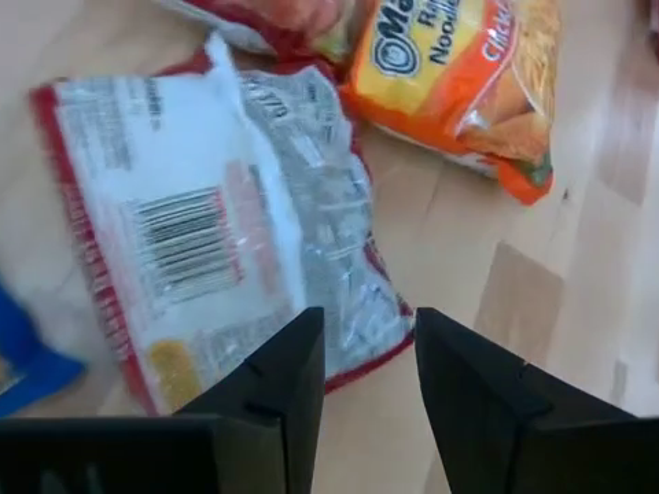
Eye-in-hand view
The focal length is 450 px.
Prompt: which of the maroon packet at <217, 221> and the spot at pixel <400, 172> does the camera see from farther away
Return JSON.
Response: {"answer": "spot at pixel <400, 172>"}

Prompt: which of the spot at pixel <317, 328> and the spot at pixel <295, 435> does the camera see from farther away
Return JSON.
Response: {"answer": "spot at pixel <317, 328>"}

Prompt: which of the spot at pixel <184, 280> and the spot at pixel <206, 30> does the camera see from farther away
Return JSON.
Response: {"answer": "spot at pixel <206, 30>"}

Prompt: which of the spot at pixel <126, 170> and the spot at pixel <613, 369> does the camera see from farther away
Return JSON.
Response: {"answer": "spot at pixel <613, 369>"}

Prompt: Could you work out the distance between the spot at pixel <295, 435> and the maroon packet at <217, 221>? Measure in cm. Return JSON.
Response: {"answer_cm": 9}

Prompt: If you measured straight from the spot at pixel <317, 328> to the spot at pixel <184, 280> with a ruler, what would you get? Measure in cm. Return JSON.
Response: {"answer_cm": 6}

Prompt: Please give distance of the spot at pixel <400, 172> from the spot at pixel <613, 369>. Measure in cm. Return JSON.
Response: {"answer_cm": 16}

